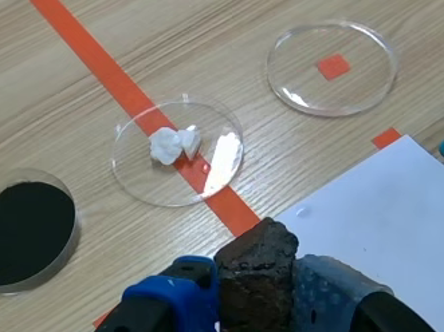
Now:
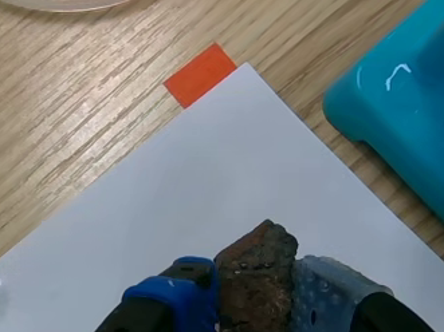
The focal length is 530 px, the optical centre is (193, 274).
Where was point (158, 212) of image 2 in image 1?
[371, 184]
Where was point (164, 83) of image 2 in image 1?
[372, 140]
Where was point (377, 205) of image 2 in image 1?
out of view
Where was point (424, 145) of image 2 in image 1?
out of view
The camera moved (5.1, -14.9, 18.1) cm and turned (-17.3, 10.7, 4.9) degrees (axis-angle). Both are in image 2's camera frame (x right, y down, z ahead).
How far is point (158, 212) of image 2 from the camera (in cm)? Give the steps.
Match in image 1: (371, 184)
Lens distortion: small
Corrected for the turn = (371, 184) rotated by (17.3, -10.7, -4.9) degrees = (263, 1)
Parallax in y = 1 - 212 = -211 px
Pixels from centre = 1 - 274 = -273 px
Depth = (focal length * move down - pixels from centre * move ahead) / parallax = (530 * (-14.9) - (-273) * 18.1) / (-211) = (-7897 - (-4941.3)) / (-211) = -2955.7 / (-211) = 14.0 cm
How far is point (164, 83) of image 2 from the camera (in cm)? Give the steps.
Match in image 1: (372, 140)
Lens distortion: small
Corrected for the turn = (372, 140) rotated by (17.3, -10.7, -4.9) degrees = (263, -52)
Parallax in y = -52 - 83 = -135 px
Pixels from centre = -52 - 274 = -326 px
Depth = (focal length * move down - pixels from centre * move ahead) / parallax = (530 * (-14.9) - (-326) * 18.1) / (-135) = (-7897 - (-5900.6)) / (-135) = -1996.4 / (-135) = 14.8 cm
